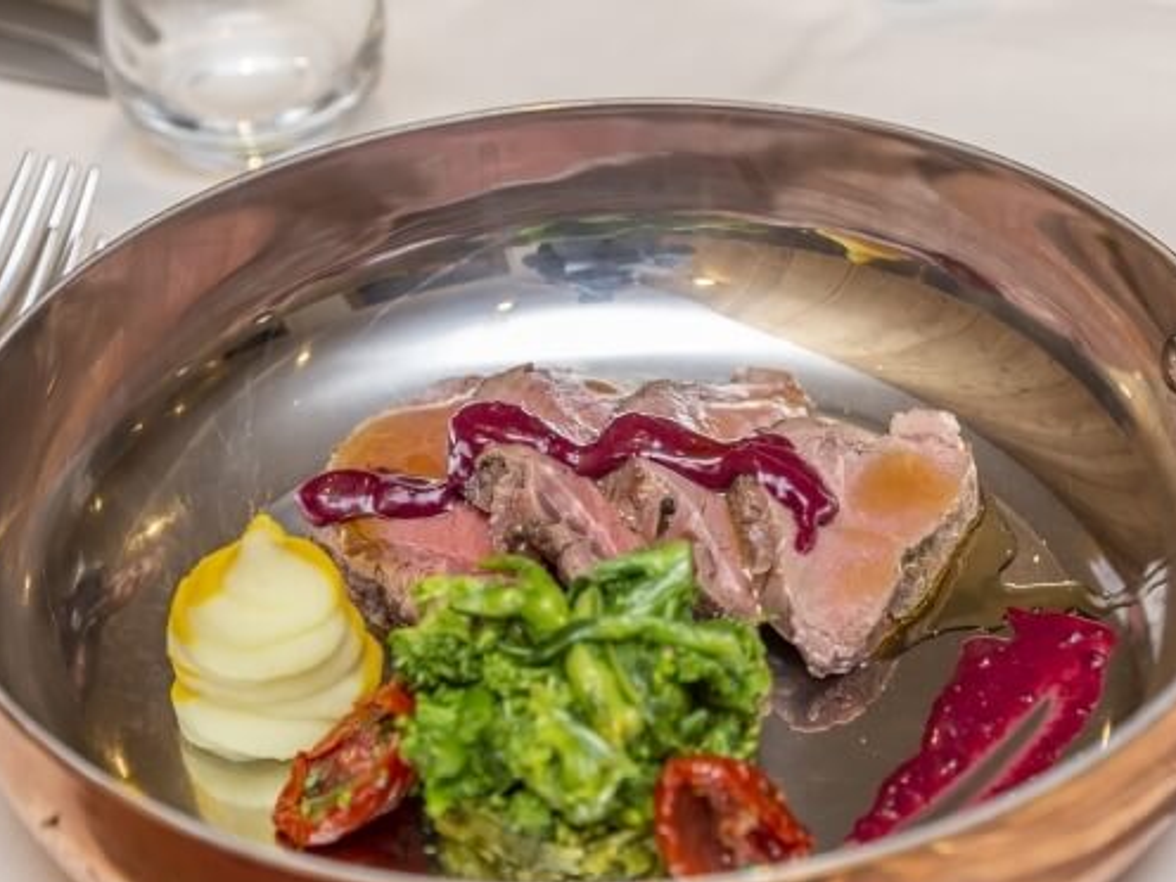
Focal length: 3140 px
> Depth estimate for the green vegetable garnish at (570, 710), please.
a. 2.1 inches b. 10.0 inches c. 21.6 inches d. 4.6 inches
c.
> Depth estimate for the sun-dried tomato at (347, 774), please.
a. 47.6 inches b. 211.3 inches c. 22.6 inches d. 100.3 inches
c.
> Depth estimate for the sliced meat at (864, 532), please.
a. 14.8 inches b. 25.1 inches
b.
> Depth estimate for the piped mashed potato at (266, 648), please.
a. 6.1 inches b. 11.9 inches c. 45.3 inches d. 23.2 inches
d.
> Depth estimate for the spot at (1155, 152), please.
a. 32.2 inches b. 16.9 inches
a.
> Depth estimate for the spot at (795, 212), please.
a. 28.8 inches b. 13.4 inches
a.
